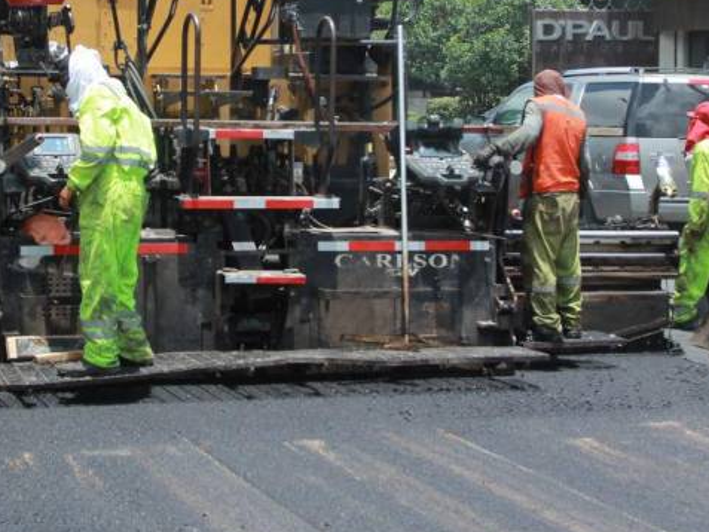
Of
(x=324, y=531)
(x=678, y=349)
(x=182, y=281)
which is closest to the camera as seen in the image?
(x=324, y=531)

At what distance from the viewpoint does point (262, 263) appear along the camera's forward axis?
8671 millimetres

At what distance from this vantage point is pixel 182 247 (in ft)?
27.6

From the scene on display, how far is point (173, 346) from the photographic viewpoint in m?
8.46

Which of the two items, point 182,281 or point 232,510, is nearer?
point 232,510

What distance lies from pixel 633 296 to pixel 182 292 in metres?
2.97

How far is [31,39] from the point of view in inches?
353

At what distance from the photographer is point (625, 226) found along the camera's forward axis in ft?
36.7

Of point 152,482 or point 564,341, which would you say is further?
point 564,341

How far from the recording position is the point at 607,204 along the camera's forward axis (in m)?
14.8

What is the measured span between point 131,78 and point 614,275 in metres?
3.21

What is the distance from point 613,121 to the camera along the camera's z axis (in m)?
15.5

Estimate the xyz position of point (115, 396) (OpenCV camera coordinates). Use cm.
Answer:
(-121, 66, 802)

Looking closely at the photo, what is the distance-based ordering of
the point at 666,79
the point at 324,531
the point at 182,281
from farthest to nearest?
the point at 666,79 → the point at 182,281 → the point at 324,531

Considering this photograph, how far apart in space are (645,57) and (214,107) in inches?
1035

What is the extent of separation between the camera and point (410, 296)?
29.0 feet

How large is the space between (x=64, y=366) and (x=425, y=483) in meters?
2.26

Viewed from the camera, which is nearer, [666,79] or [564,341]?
[564,341]

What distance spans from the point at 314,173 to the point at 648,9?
2692 cm

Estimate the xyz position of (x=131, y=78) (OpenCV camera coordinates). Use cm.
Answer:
(-127, -108, 903)

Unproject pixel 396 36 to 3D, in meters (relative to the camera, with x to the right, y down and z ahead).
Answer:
(0.25, -1.41, 9.77)

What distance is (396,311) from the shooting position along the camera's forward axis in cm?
880

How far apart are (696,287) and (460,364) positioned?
2.74 meters
